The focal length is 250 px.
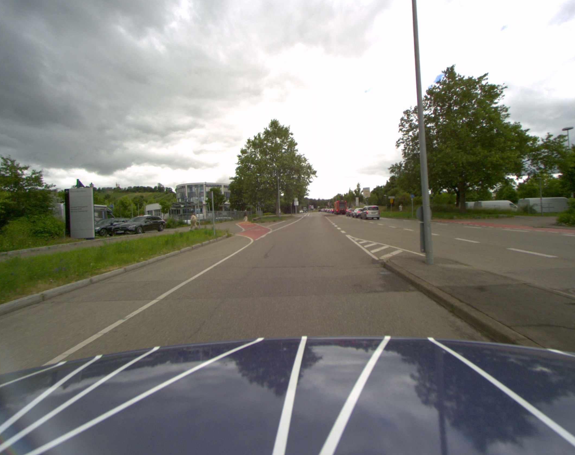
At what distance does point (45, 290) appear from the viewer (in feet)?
19.1

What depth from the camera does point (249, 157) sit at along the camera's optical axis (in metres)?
42.8

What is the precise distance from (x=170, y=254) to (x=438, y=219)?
88.7 feet

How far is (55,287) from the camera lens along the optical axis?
235 inches

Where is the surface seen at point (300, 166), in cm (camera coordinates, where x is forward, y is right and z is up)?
(3923, 229, 990)

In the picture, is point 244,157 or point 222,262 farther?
point 244,157

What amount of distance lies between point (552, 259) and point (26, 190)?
76.3 ft

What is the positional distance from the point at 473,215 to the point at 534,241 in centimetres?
2161

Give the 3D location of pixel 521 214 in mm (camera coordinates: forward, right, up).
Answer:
(26405, 27082, 1445)

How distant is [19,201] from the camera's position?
14.1 meters

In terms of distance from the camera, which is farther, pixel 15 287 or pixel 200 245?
pixel 200 245

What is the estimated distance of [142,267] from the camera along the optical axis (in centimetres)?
797

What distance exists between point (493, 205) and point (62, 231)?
50.0 m

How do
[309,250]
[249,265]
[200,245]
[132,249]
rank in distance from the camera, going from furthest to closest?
[200,245] → [132,249] → [309,250] → [249,265]

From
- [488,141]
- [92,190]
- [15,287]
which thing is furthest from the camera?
[488,141]

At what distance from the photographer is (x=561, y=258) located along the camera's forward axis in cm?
685

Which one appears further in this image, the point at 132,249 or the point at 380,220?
the point at 380,220

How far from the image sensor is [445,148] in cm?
2279

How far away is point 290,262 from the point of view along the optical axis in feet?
26.6

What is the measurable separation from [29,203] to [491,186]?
42220 mm

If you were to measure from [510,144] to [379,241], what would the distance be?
1945 centimetres

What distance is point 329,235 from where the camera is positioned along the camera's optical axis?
16.3m

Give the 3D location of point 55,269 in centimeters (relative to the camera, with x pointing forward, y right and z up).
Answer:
(685, -591, -106)
